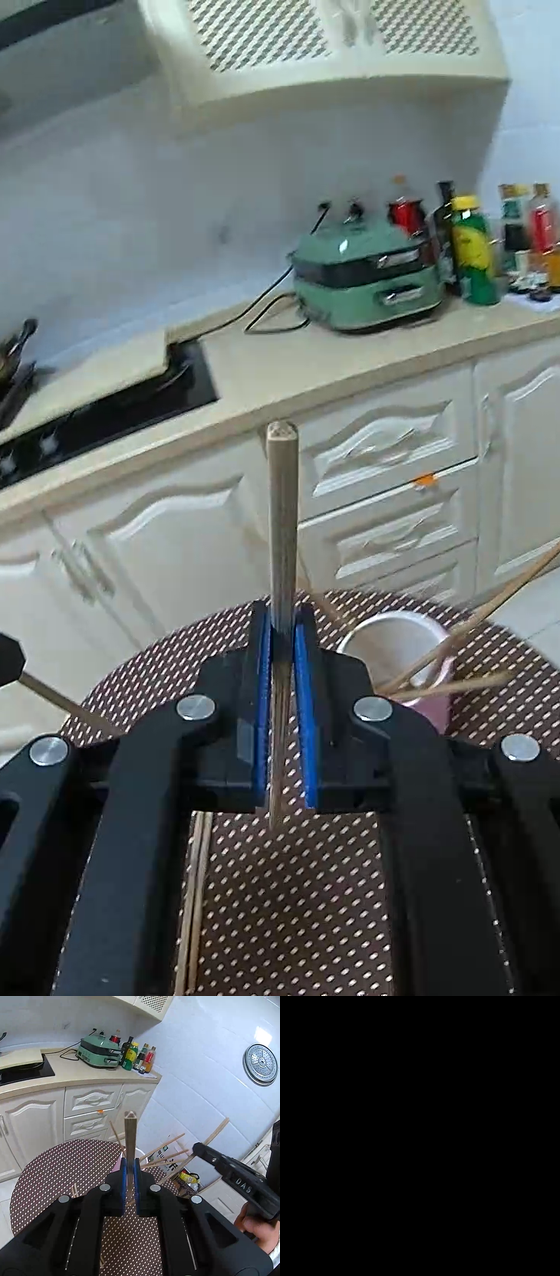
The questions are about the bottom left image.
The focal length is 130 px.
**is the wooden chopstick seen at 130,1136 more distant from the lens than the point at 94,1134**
no

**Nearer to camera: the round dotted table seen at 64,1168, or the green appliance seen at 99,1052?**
Closer: the round dotted table

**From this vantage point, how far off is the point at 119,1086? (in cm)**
Roughly 84.8 centimeters from the viewpoint.

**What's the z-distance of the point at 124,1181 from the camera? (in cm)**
About 8.9 centimeters from the camera.

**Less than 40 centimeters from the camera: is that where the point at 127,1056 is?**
no

